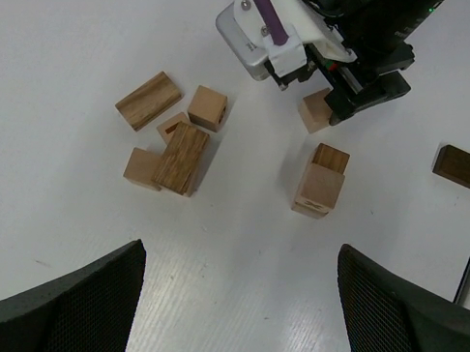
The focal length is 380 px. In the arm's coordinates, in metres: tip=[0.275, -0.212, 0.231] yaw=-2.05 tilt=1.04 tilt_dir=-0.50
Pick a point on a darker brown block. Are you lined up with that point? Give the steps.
Darker brown block: at (458, 166)
Going straight down, the gripper lands at: (240, 259)
Offset right in the picture ≈ 0.219 m
Offset up in the picture ≈ 0.097 m
Picture right, in the arm's axes = (cos(yaw), sin(yaw)) = (cos(-2.05), sin(-2.05)) = (-0.461, -0.887)
Picture up, in the arm's axes = (-sin(yaw), cos(yaw)) = (0.887, -0.461)
Move = offset right · picture right + offset up · picture up = 0.219 · (-0.461, -0.887) + 0.097 · (0.887, -0.461) = (-0.015, -0.239) m
New position = tip + move = (0.275, -0.212) + (-0.015, -0.239) = (0.260, -0.451) m
Distance to move = √((-0.015)² + (-0.239)²) = 0.239 m
Lined up (within 0.02 m)? 0.239 ≥ 0.02, so no
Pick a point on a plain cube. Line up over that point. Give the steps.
Plain cube: at (209, 105)
Going straight down, the gripper lands at: (240, 259)
Offset right in the picture ≈ -0.033 m
Offset up in the picture ≈ 0.143 m
Picture right, in the arm's axes = (cos(yaw), sin(yaw)) = (cos(-2.05), sin(-2.05)) = (-0.461, -0.887)
Picture up, in the arm's axes = (-sin(yaw), cos(yaw)) = (0.887, -0.461)
Move = offset right · picture right + offset up · picture up = -0.033 · (-0.461, -0.887) + 0.143 · (0.887, -0.461) = (0.142, -0.037) m
New position = tip + move = (0.275, -0.212) + (0.142, -0.037) = (0.417, -0.249) m
Distance to move = √(0.142² + (-0.037)²) = 0.147 m
Lined up before moving (within 0.02 m)? 0.147 ≥ 0.02, so no
